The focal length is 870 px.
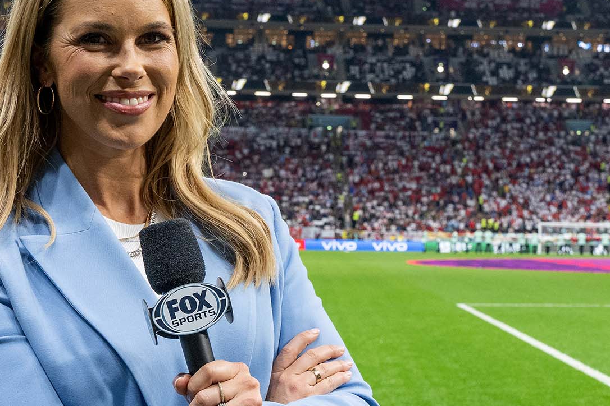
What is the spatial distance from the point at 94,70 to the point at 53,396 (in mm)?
647

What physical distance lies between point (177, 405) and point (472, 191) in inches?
2017

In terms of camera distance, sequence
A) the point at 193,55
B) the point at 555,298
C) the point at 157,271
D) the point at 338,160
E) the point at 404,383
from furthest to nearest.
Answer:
1. the point at 338,160
2. the point at 555,298
3. the point at 404,383
4. the point at 193,55
5. the point at 157,271

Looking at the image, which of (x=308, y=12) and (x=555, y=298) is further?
(x=308, y=12)

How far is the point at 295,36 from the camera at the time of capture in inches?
2410

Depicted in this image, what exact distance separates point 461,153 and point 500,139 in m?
3.13

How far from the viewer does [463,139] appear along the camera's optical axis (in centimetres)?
5696

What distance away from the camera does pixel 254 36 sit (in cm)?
6109

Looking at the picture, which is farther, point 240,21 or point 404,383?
point 240,21

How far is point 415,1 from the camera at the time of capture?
61.0 m

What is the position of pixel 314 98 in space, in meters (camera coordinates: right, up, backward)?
(0.68, 7.19, -60.70)

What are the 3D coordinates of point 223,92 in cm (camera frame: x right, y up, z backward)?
(-23, 31, -251)

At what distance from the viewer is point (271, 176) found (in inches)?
2114

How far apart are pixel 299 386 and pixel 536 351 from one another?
9576 millimetres

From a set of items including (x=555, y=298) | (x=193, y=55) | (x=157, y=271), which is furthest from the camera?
(x=555, y=298)

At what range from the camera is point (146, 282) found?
1824mm

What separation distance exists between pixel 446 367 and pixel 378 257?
26.7 meters

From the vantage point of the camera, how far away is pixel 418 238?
45509mm

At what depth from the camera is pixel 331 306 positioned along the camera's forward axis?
1596cm

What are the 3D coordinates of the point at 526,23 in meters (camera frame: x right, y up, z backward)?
(15.01, 12.22, -58.36)

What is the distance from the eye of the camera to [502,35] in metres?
61.2

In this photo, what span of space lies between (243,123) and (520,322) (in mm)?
46309
